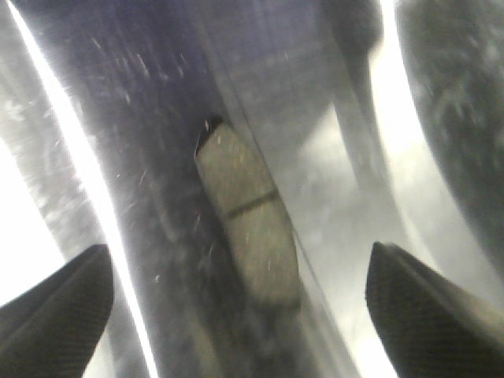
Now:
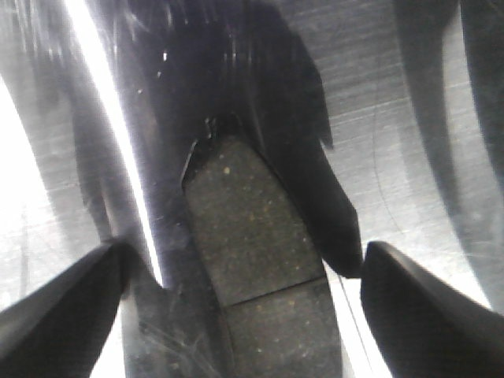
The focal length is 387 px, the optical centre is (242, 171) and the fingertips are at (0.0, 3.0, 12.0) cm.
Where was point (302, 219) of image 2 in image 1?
[262, 161]
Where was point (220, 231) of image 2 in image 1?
[218, 173]
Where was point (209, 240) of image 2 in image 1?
[213, 179]
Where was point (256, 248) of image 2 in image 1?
[239, 179]
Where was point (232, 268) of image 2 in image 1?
[227, 192]
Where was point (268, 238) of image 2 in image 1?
[244, 173]
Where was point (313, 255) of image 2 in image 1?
[270, 179]
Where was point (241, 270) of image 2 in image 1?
[232, 193]
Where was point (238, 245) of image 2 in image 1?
[229, 179]
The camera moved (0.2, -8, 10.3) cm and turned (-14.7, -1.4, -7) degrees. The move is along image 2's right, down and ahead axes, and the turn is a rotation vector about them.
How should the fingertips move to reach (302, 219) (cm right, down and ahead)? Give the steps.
In image 1: (262, 161)
Lens distortion: small
Corrected for the turn = (262, 161) rotated by (14.7, 1.4, 7) degrees = (280, 62)
Shift in y = 62 − 219 = -157 px
Pixels from centre = 62 − 171 = -109 px
Depth = (focal length × move down − pixels from centre × move ahead) / shift = (387 × (-8) − (-109) × 10.3) / (-157) = (-3096 − (-1122.7)) / (-157) = -1973.3 / (-157) = 12.6 cm
Right of the camera = (x − centre x) × depth / focal length = (302 − 242) × 12.6 / 387 = 2.0 cm
Down from the camera = (y − centre y) × depth / focal length = (219 − 171) × 12.6 / 387 = 1.6 cm
From the fingertips = (right, down, depth) − fingertips = (2.0, 1.6, 12.6) − (0.0, 3.0, 12.0) = (2.0, -1.4, 0.6) cm
Between the fingers? maybe
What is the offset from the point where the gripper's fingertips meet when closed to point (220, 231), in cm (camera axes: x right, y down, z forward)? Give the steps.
In image 1: (218, 173)
Lens distortion: small
Corrected for the turn = (218, 173) rotated by (14.7, 1.4, 7) degrees = (233, 69)
Shift in y = 69 − 231 = -162 px
Pixels from centre = 69 − 171 = -102 px
Depth = (focal length × move down − pixels from centre × move ahead) / shift = (387 × (-8) − (-102) × 10.3) / (-162) = (-3096 − (-1050.6)) / (-162) = -2045.4 / (-162) = 12.6 cm
Right of the camera = (x − centre x) × depth / focal length = (220 − 242) × 12.6 / 387 = -0.7 cm
Down from the camera = (y − centre y) × depth / focal length = (231 − 171) × 12.6 / 387 = 2.0 cm
From the fingertips = (right, down, depth) − fingertips = (-0.7, 2.0, 12.6) − (0.0, 3.0, 12.0) = (-0.7, -1.0, 0.6) cm
Between the fingers? maybe
